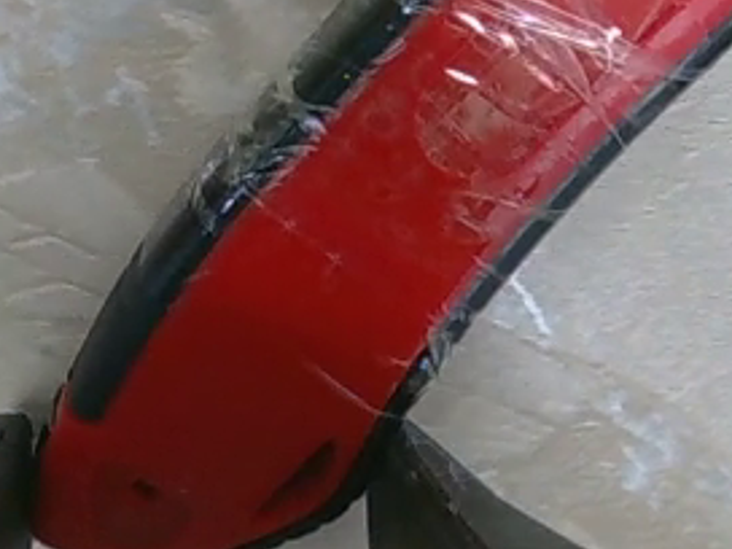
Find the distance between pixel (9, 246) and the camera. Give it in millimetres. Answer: ~135 millimetres
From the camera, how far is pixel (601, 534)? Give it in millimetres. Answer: ~163 millimetres
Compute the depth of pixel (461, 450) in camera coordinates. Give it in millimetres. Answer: ~155 millimetres
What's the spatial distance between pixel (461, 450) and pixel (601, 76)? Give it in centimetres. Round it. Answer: ~6 centimetres
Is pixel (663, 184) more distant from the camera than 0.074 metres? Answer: yes
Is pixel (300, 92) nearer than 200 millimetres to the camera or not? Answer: yes
